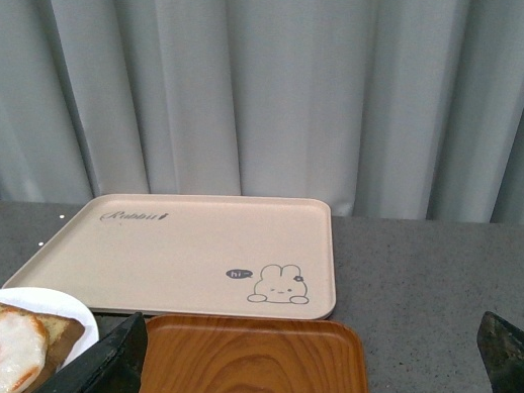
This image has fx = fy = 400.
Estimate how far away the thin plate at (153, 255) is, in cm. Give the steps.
Physical size ~ 38.2 cm
Edges: (41, 250), (332, 260)
Size in the image = sqrt((332 - 41)**2 + (260 - 250)**2) = 291 px
Distance = focal length * physical size / size in the image = 400 * 38.2 / 291 = 52.5 cm
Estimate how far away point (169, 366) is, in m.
0.38
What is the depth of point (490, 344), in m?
0.09
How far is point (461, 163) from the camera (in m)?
0.59
